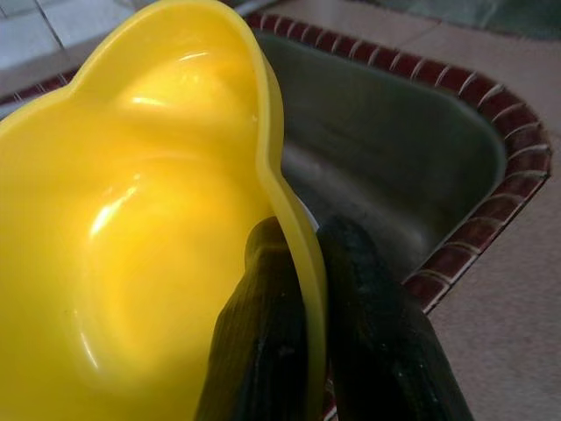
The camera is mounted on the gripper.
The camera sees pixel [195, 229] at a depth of 13 centimeters.
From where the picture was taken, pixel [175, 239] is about 13 centimeters away.
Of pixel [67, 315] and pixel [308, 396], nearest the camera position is pixel [308, 396].
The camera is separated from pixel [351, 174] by 37 centimeters.
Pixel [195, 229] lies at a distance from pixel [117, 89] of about 5 centimeters.
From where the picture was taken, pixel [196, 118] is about 12 centimeters away.
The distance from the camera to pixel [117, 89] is 11 centimeters.
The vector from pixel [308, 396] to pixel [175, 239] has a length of 9 centimeters.
